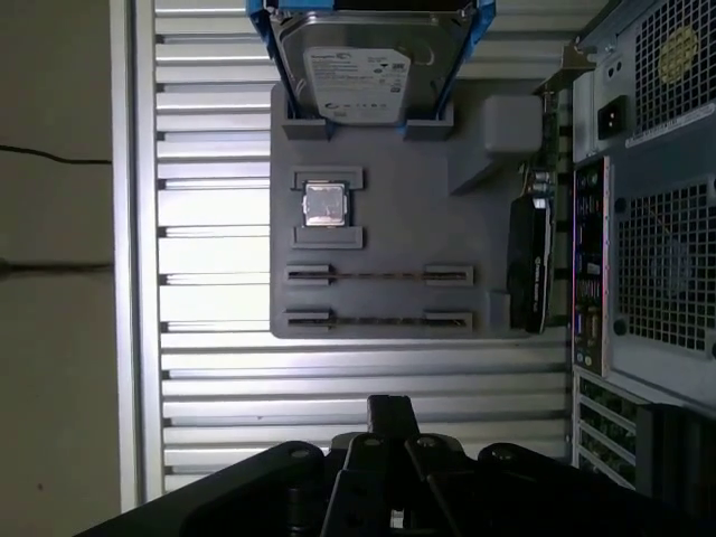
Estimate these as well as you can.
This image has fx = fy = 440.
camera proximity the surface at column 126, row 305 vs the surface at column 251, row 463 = the surface at column 251, row 463
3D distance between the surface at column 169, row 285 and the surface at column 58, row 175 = 105.2 cm
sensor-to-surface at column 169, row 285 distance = 36.4 cm
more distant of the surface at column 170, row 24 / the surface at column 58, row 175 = the surface at column 58, row 175
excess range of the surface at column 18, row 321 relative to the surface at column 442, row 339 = 80.7 cm
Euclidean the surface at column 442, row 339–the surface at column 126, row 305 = 26.2 cm
